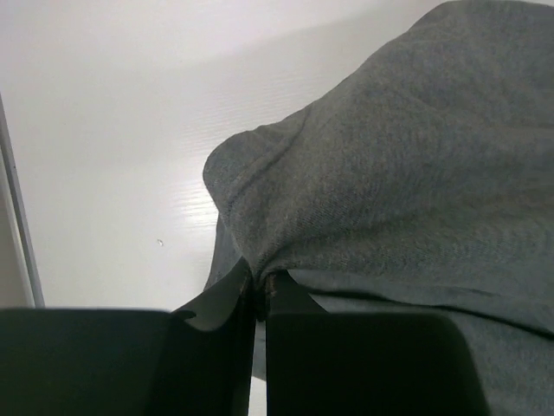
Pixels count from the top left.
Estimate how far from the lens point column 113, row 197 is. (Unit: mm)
340 millimetres.

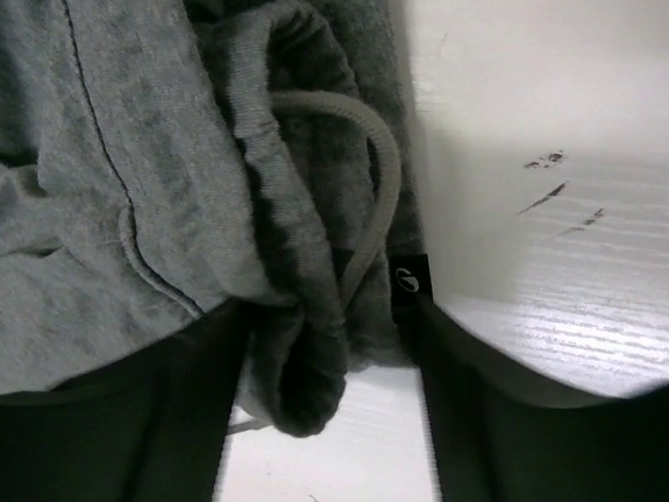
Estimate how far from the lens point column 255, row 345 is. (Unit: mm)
135 millimetres.

